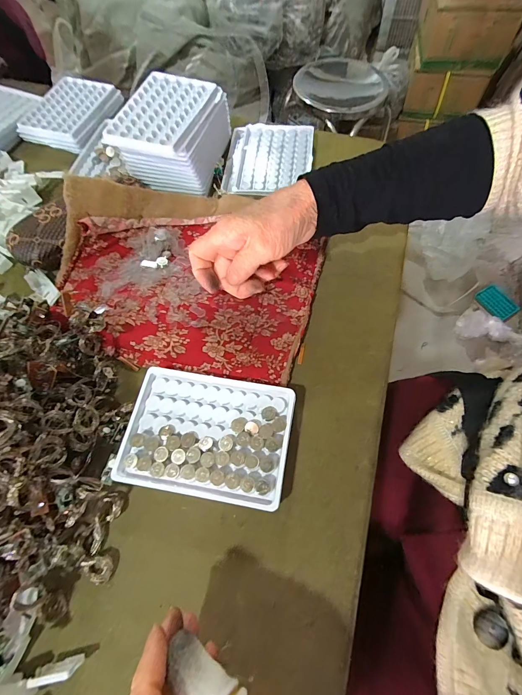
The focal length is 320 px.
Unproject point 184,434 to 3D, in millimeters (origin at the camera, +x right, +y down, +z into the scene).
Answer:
(-61, 71, 258)

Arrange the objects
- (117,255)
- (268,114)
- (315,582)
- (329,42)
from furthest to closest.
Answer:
(268,114)
(329,42)
(117,255)
(315,582)

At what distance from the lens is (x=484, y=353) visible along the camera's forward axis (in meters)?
1.051

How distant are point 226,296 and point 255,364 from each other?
82mm

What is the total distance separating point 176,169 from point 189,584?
402 millimetres

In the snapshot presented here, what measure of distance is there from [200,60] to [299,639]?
1.627m

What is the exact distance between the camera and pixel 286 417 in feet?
0.873

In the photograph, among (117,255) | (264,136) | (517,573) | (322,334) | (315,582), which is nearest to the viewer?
(517,573)

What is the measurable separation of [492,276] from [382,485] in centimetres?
116.9

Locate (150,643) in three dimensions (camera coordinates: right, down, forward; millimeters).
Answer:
(-57, 153, 165)

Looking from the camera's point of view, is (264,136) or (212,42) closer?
(264,136)

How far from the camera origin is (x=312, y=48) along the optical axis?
120.2 cm

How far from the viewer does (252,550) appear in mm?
242

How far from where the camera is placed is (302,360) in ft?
1.004

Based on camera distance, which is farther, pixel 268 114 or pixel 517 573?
pixel 268 114

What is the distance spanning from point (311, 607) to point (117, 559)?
14.8cm

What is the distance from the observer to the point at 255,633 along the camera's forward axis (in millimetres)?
223

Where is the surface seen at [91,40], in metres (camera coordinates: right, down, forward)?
(-0.671, -1.220, 1.289)

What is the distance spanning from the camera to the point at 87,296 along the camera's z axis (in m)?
0.333

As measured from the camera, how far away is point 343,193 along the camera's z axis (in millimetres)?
276

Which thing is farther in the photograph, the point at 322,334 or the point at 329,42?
the point at 329,42

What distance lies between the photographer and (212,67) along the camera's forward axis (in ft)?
4.074

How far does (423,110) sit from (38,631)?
191.2 centimetres
